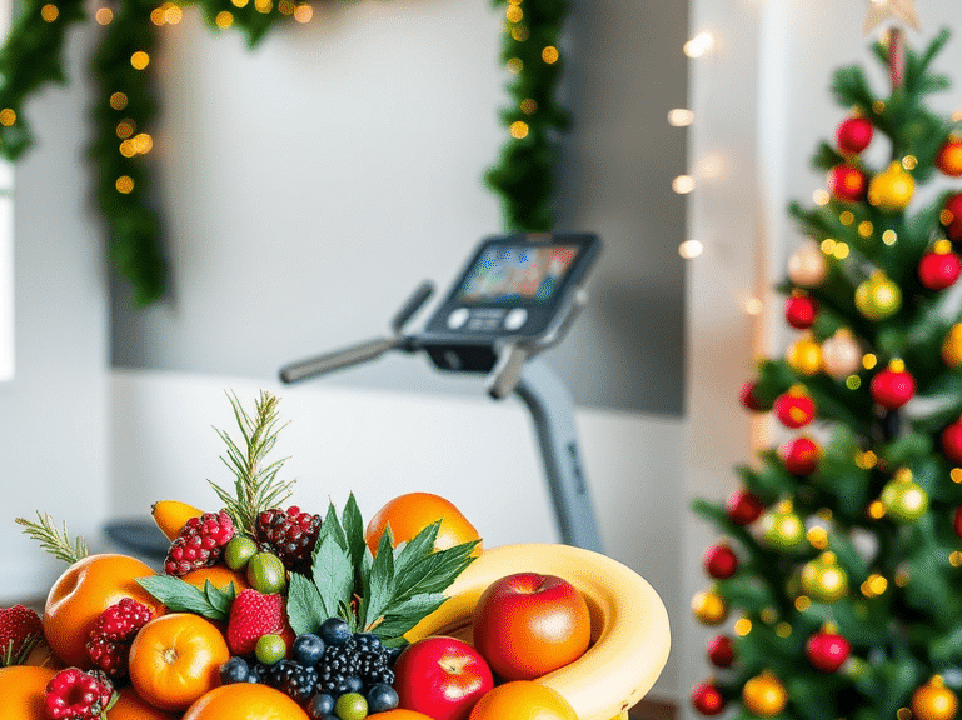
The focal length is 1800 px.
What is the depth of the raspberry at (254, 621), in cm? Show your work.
Endpoints: (225, 635), (292, 635)
Actual size ≈ 4.1 cm
Apparent size = 292 - 225 = 67 px
Distance = focal length * actual size / apparent size = 1800 * 4.1 / 67 = 110.1 cm
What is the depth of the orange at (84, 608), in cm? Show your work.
Endpoints: (45, 639), (151, 568)
Actual size ≈ 8.3 cm
Apparent size = sqrt((151 - 45)^2 + (639 - 568)^2) = 128 px
Distance = focal length * actual size / apparent size = 1800 * 8.3 / 128 = 116.7 cm
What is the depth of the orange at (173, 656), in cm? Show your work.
Endpoints: (128, 660), (229, 659)
Actual size ≈ 6.0 cm
Apparent size = sqrt((229 - 128)^2 + (660 - 659)^2) = 101 px
Distance = focal length * actual size / apparent size = 1800 * 6.0 / 101 = 106.9 cm
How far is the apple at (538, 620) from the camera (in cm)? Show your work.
Endpoints: (472, 627), (590, 627)
Actual size ≈ 7.5 cm
Apparent size = 590 - 472 = 118 px
Distance = focal length * actual size / apparent size = 1800 * 7.5 / 118 = 114.4 cm
